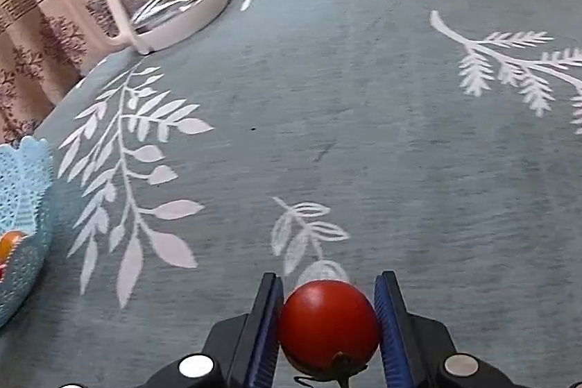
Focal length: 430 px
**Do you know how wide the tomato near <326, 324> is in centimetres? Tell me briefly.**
Just about 2.6 centimeters.

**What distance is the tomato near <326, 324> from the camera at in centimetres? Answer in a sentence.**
I'd estimate 9.9 centimeters.

